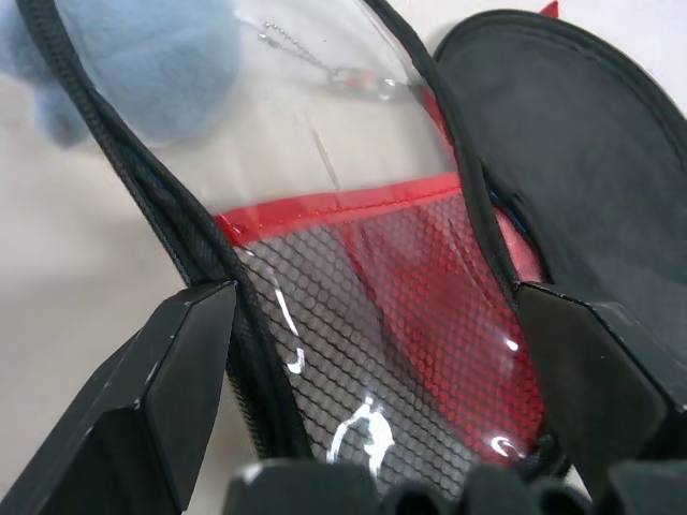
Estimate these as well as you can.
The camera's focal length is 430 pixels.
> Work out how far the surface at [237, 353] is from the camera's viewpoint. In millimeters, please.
97 millimeters.
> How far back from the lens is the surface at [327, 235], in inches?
4.9 inches.
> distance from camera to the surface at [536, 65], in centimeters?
24.0 centimeters.
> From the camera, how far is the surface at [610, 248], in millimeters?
208 millimeters.
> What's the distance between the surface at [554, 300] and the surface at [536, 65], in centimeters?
20.6 centimeters.
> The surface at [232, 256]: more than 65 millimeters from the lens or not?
Yes.
